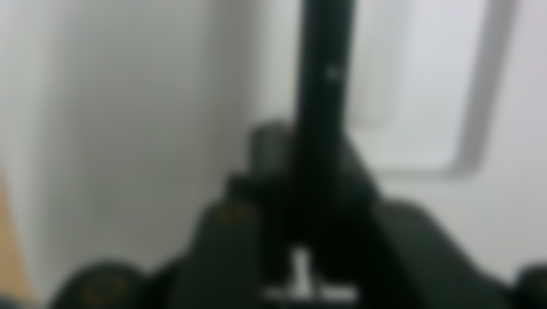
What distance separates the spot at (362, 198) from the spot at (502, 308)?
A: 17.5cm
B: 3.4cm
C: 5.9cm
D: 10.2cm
B
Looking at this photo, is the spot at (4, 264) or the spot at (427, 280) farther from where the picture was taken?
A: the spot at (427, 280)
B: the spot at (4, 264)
B
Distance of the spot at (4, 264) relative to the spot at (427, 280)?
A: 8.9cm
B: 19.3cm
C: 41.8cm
C
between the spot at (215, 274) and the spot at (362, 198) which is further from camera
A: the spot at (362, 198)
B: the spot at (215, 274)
A
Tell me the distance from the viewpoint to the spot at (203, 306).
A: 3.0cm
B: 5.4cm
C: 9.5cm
B
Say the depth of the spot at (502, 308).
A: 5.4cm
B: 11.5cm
A
